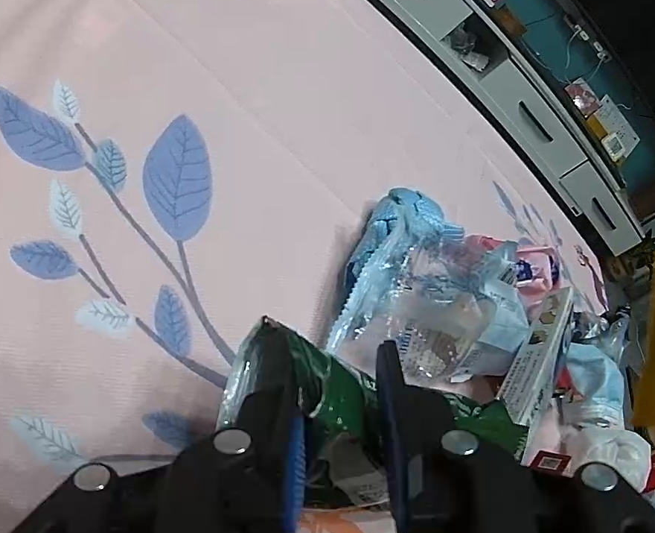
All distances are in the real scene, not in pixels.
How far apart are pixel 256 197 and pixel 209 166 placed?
0.093 feet

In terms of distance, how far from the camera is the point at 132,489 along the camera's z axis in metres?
0.071

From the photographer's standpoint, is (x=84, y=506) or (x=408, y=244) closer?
(x=84, y=506)

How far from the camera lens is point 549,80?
1.702 metres

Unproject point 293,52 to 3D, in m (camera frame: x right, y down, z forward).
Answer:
(-0.026, -0.159, 0.315)

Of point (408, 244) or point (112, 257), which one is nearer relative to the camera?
point (112, 257)

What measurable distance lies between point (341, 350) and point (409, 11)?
176.6cm

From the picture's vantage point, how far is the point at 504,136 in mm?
1860

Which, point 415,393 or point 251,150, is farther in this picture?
point 251,150

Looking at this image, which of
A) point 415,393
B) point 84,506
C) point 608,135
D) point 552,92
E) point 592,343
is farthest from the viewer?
point 608,135

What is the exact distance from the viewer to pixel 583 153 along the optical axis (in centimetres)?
177.2

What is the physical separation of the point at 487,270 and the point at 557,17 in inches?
79.39

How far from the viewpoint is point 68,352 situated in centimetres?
13.5

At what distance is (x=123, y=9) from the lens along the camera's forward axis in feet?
0.719

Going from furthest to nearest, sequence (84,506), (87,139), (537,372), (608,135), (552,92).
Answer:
(608,135)
(552,92)
(537,372)
(87,139)
(84,506)

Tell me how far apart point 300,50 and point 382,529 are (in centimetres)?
32.3

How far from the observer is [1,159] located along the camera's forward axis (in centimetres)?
14.2

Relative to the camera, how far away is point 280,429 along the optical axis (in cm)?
8.2

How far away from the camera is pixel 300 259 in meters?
0.227

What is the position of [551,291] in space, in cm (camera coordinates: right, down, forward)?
(14.3, 1.8, 26.7)

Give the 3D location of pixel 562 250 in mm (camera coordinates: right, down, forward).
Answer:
(290, -17, 513)

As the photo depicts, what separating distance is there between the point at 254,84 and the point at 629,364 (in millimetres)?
2372

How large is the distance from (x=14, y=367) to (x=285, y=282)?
0.127m
